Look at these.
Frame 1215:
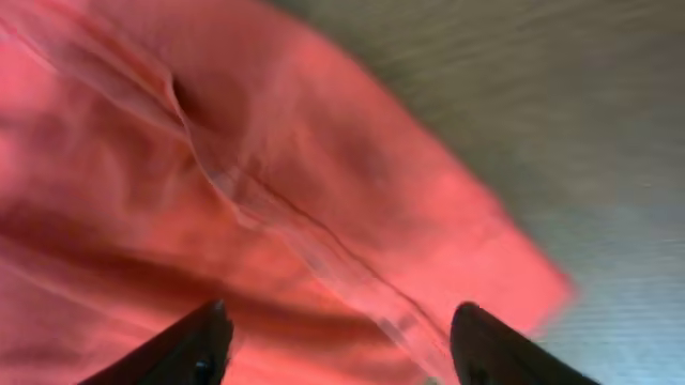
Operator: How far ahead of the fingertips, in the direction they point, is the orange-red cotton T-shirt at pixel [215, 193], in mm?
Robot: 98
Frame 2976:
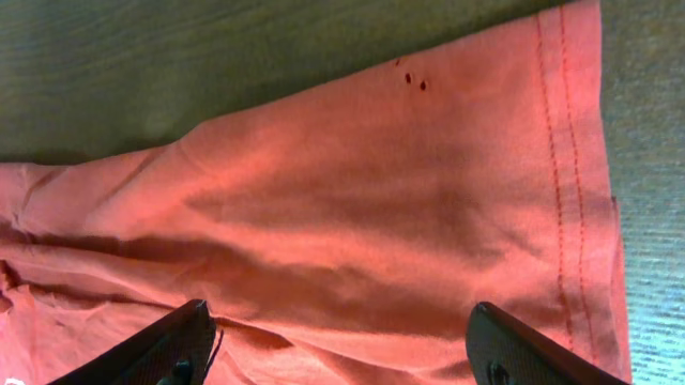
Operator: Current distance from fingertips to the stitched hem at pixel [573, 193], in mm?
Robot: 87
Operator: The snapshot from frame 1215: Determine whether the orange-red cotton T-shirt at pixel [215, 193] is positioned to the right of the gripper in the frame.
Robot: no
